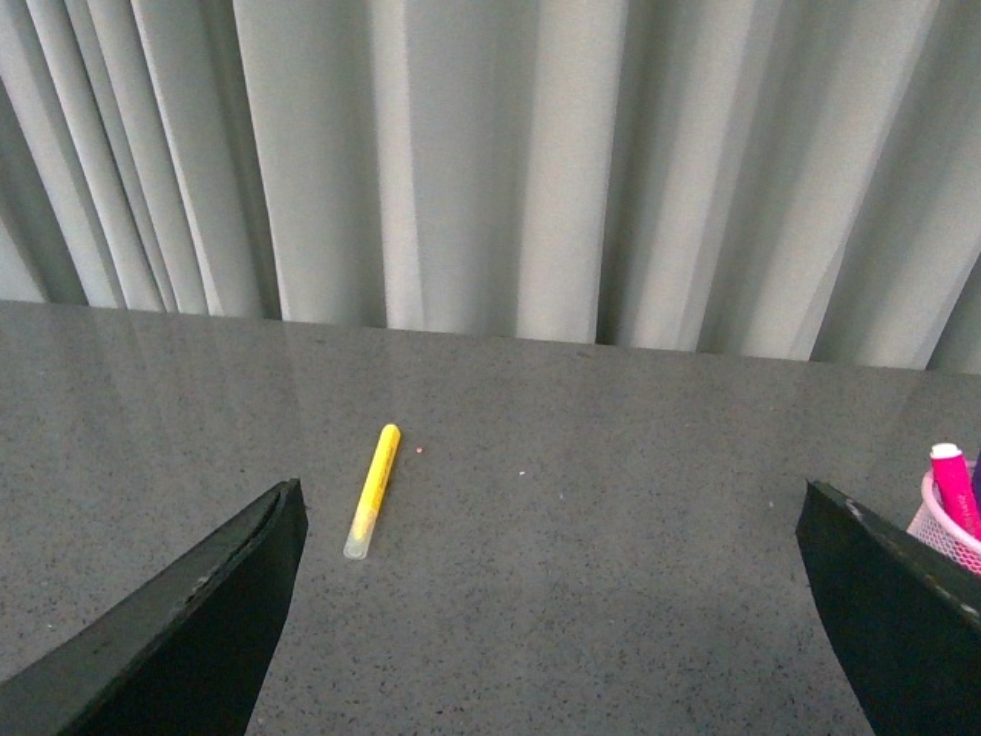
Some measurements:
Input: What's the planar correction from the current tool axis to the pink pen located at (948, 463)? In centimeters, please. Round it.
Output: right 25 centimeters, then down 14 centimeters
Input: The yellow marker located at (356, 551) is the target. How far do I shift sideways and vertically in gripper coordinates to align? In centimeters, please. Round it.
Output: left 10 centimeters, then down 24 centimeters
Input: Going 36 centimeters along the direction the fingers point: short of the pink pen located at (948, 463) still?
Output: nope
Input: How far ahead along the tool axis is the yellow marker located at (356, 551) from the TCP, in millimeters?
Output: 218 millimeters
